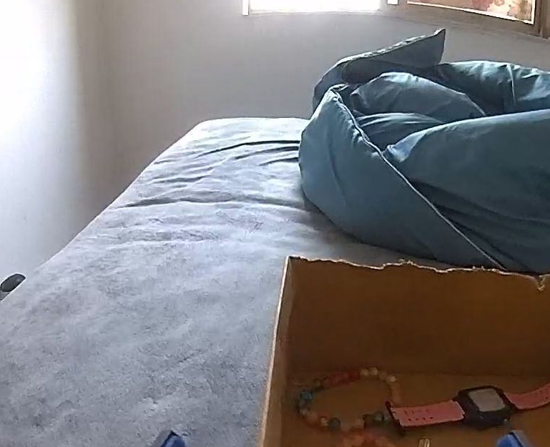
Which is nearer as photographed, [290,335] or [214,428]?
[214,428]

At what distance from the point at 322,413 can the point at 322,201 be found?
462 mm

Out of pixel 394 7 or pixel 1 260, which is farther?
pixel 394 7

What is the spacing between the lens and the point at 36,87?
1520 millimetres

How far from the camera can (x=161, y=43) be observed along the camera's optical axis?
1941 mm

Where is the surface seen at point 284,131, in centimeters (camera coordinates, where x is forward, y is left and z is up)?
(121.6, -2.1, 25.5)

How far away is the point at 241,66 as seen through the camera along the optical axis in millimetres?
1942

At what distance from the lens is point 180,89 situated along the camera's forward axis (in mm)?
2011

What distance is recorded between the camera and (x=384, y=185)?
2.106 feet

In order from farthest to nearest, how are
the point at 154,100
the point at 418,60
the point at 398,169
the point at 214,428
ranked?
the point at 154,100 > the point at 418,60 > the point at 398,169 > the point at 214,428

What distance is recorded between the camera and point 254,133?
1.22 m

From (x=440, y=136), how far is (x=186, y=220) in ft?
1.41

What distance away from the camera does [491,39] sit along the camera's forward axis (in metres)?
1.74

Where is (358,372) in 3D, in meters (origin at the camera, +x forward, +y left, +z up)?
(0.376, -0.075, -0.133)

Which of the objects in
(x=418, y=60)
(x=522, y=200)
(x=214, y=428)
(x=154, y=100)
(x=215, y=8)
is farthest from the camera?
(x=154, y=100)

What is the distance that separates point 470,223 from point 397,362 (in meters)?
0.31

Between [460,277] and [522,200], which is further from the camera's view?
[522,200]

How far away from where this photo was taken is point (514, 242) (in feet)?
1.91

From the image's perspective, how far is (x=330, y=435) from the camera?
1.014 ft

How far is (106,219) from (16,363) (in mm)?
431

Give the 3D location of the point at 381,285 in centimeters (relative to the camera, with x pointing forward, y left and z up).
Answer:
(35.7, -8.8, -5.0)

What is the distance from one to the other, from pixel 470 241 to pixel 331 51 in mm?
1504

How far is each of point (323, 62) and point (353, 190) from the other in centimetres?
138.3
